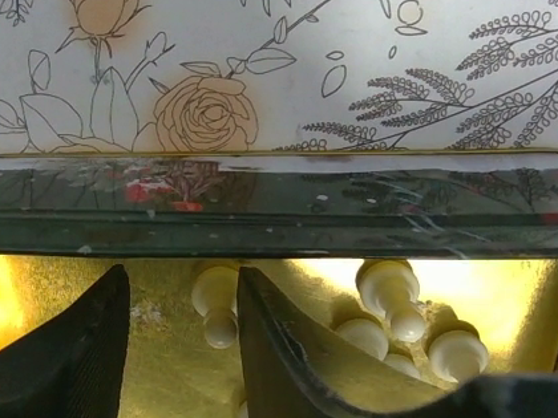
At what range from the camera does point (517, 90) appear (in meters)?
0.154

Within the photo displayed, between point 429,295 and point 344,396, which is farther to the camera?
point 429,295

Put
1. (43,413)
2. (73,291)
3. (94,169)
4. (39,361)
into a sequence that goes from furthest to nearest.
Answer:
(73,291), (94,169), (39,361), (43,413)

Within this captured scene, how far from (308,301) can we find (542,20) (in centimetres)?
9.2

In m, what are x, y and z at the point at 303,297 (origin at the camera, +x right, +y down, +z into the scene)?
(0.006, 0.025, 0.167)

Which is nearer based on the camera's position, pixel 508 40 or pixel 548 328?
pixel 508 40

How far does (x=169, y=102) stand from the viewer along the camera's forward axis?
145 mm

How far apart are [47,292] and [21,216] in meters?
0.060

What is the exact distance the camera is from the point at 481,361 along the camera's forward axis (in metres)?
0.168

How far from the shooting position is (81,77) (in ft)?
0.461

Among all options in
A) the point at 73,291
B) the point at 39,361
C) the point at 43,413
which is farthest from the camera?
the point at 73,291

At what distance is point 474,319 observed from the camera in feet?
0.570

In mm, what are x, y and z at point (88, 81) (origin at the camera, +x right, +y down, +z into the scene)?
(-49, -33, 141)

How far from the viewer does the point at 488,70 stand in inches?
5.96

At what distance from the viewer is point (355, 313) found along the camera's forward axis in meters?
0.170

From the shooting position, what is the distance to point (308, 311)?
16.8cm

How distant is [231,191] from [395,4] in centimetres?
6.2

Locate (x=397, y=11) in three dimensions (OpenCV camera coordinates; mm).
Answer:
(28, -47, 143)

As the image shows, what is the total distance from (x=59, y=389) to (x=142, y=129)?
0.296 feet

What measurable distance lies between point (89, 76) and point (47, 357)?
3.26 inches

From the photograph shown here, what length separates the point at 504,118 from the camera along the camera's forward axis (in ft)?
0.513

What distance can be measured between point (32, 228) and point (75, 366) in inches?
1.35

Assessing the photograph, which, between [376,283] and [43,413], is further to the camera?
[376,283]
